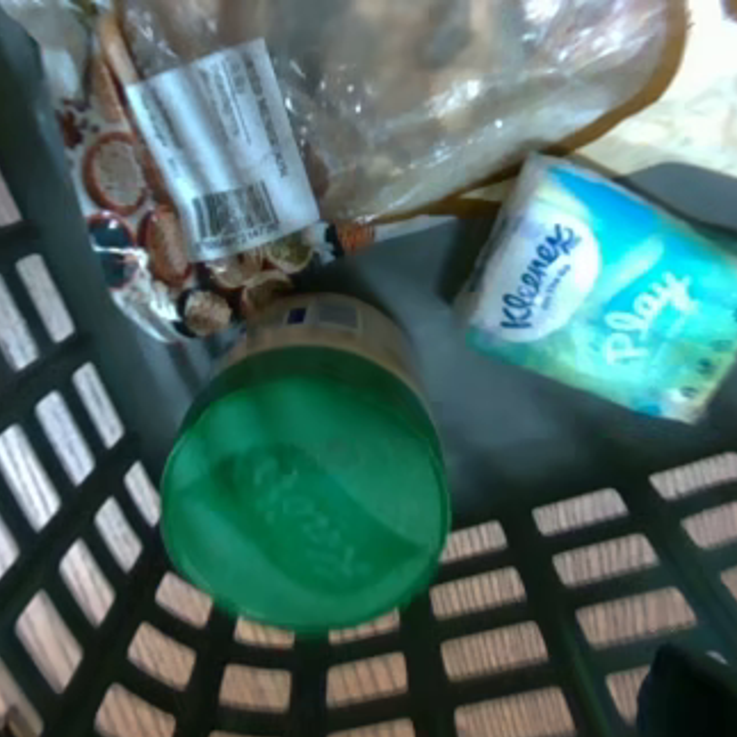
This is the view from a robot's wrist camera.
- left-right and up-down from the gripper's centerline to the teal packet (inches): right 3, then up 0
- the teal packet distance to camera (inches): 8
